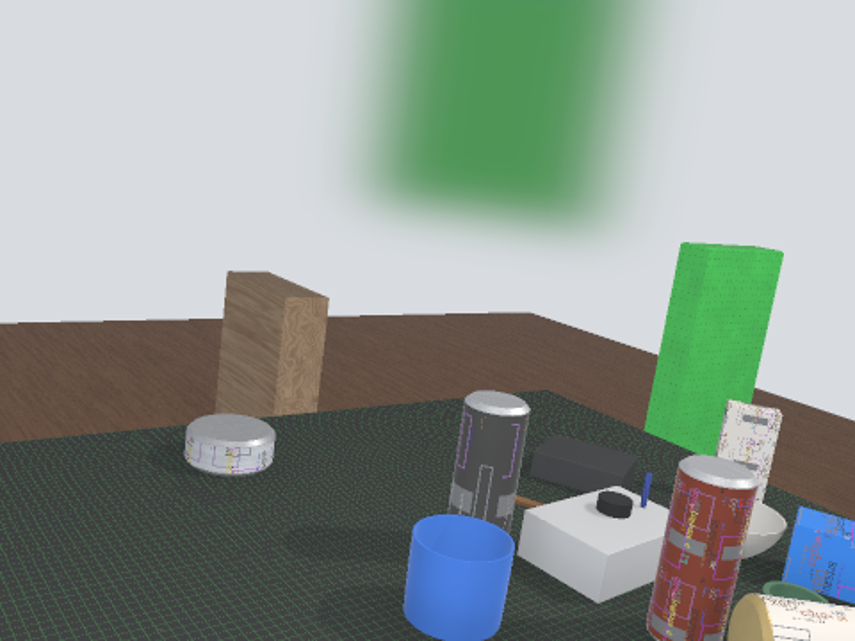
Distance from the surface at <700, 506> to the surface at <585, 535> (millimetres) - 123 mm
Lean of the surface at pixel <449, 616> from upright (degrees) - 2°
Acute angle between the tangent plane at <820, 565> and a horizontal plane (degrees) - 90°
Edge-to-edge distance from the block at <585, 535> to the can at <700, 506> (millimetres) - 36 mm
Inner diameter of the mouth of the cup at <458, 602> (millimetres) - 70 mm
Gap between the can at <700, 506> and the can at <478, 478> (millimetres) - 123 mm
